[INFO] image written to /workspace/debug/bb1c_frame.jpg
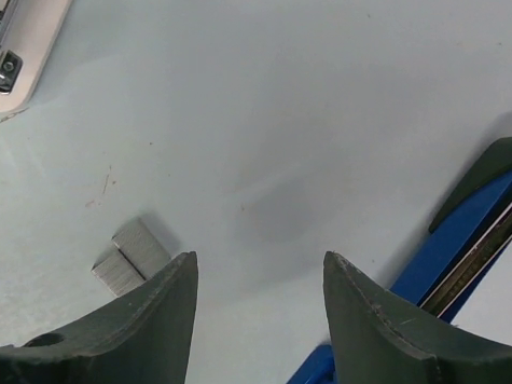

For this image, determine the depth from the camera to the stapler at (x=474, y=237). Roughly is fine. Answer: 7 inches
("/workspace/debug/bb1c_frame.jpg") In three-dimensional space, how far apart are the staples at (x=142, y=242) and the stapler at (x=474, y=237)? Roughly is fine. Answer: 6 inches
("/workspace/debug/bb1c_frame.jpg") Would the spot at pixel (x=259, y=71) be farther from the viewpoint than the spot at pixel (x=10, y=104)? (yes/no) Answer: yes
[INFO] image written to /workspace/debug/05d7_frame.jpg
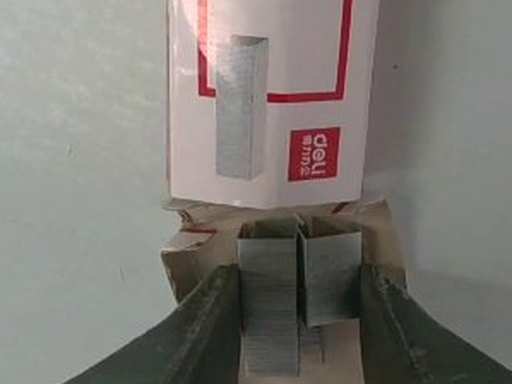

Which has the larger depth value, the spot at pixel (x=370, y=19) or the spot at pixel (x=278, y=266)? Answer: the spot at pixel (x=278, y=266)
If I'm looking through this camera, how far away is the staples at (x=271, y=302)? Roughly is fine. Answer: 6 inches
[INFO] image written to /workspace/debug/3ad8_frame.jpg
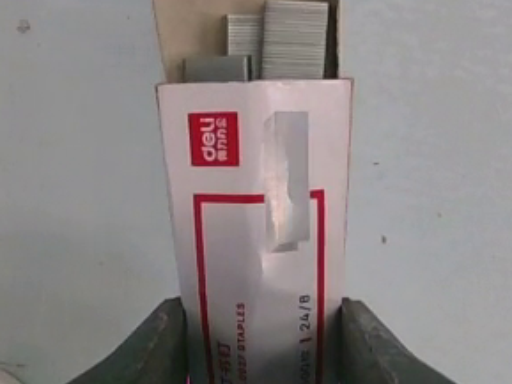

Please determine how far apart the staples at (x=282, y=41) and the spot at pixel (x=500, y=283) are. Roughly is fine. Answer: 4 inches
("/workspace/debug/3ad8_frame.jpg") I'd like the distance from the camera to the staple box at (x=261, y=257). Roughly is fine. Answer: 5 inches
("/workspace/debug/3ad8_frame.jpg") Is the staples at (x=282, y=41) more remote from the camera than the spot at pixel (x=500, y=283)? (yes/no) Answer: no
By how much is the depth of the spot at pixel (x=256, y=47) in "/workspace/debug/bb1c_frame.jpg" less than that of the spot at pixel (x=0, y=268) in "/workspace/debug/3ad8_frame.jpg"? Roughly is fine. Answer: 2 inches
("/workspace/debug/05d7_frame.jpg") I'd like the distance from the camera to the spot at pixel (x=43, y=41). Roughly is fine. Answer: 5 inches
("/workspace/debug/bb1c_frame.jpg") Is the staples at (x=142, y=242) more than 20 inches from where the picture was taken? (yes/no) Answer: no
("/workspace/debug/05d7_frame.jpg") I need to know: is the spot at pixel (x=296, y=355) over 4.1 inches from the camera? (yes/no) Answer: yes
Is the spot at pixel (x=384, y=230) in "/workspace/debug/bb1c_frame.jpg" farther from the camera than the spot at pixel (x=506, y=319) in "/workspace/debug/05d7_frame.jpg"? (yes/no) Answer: yes
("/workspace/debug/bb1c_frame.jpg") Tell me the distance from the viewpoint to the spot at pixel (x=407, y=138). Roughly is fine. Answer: 8 inches
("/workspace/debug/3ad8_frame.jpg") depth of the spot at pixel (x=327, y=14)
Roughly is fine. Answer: 5 inches
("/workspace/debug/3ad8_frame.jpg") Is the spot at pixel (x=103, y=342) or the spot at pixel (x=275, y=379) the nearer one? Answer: the spot at pixel (x=275, y=379)
